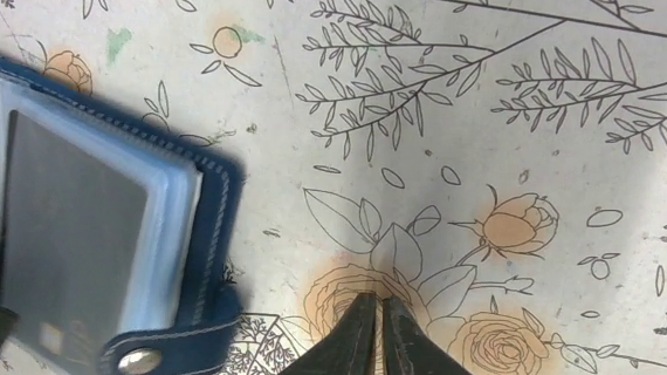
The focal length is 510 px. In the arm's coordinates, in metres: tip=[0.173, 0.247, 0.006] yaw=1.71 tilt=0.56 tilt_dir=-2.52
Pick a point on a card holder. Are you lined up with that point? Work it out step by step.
Card holder: pixel (31, 177)
Going straight down, the gripper lands at: (381, 303)
Gap right in the picture ~ -0.111 m
Gap up in the picture ~ 0.034 m
Picture right, in the arm's axes = (cos(yaw), sin(yaw)) = (cos(1.71), sin(1.71)) = (-0.139, 0.990)
Picture up, in the arm's axes = (-sin(yaw), cos(yaw)) = (-0.990, -0.139)
Move = gap right * picture right + gap up * picture up = -0.111 * (-0.139, 0.990) + 0.034 * (-0.990, -0.139) = (-0.018, -0.115) m
Target = tip + move = (0.173, 0.247) + (-0.018, -0.115) = (0.155, 0.132) m
Distance to move = sqrt((-0.018)**2 + (-0.115)**2) = 0.116 m
Lined up (within 0.02 m)? 0.116 >= 0.02, so no
